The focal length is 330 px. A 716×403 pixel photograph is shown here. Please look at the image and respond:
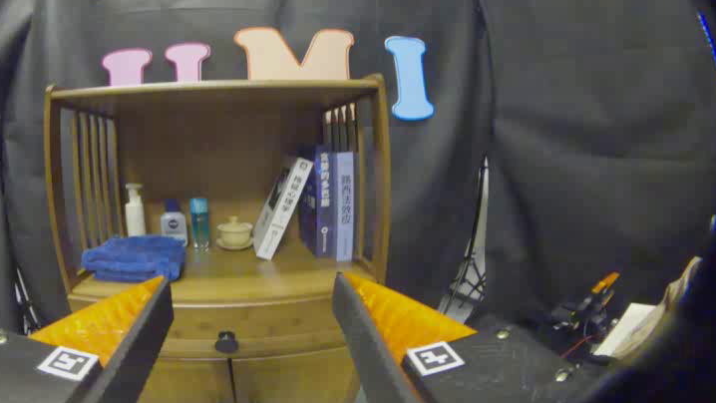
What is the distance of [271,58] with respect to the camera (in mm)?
803

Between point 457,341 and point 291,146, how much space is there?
2.614 ft

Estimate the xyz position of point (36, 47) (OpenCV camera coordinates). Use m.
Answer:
(-0.870, -0.484, 0.471)

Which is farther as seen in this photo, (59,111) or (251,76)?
(251,76)

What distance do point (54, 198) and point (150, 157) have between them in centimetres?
37.2

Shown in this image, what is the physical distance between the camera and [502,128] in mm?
1158

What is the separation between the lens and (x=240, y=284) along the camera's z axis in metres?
0.542

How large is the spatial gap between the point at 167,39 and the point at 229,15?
0.202 m

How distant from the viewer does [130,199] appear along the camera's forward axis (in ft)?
2.029

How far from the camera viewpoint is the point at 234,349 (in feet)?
1.506

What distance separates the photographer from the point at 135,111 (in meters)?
0.565

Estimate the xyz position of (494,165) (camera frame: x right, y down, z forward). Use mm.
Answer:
(553, -139, 1221)

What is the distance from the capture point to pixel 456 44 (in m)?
1.045

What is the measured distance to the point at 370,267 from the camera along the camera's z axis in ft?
1.986

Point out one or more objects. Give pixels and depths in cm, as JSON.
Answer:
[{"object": "white book", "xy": [283, 207], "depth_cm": 67.0}, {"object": "closed wooden drawer", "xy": [248, 326], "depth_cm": 49.5}, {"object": "slim teal bottle", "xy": [199, 220], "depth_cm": 68.1}, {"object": "folded blue towel", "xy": [134, 256], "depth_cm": 46.5}, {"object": "countertop", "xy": [258, 268], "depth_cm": 62.1}, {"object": "white pump bottle", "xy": [136, 211], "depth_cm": 62.7}]

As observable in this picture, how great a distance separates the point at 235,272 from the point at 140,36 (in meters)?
0.774

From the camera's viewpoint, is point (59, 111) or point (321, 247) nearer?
point (59, 111)

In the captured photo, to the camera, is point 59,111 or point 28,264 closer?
point 59,111
